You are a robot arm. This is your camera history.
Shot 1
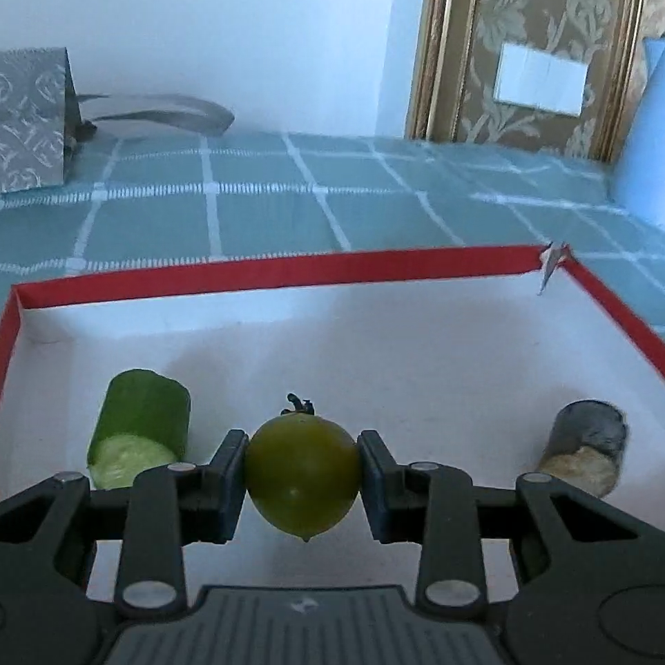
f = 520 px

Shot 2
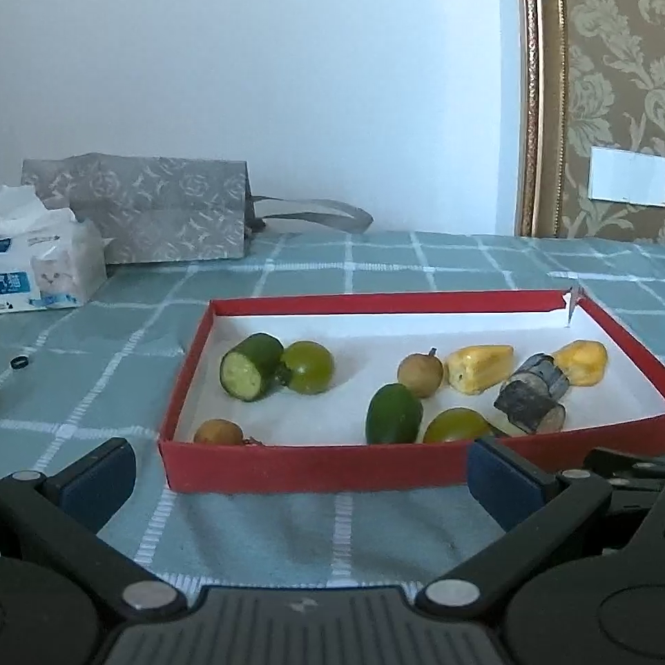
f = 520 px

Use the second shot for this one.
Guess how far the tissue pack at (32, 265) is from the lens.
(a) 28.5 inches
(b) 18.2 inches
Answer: (b) 18.2 inches
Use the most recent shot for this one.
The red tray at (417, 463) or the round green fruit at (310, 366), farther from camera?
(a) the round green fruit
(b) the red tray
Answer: (a) the round green fruit
